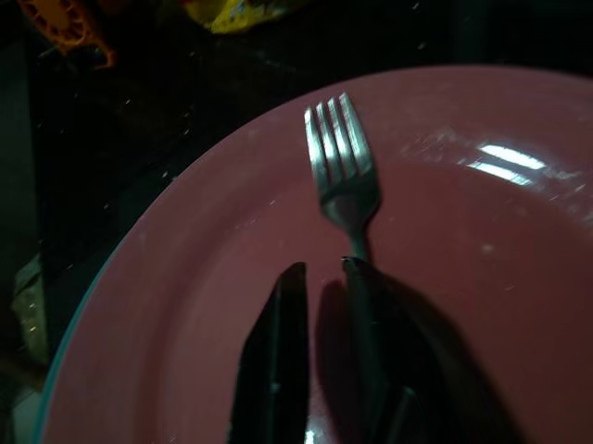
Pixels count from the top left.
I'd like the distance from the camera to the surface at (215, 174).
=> 0.161 meters
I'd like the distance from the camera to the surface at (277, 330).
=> 0.077 meters
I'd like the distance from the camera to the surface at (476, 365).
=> 0.095 meters
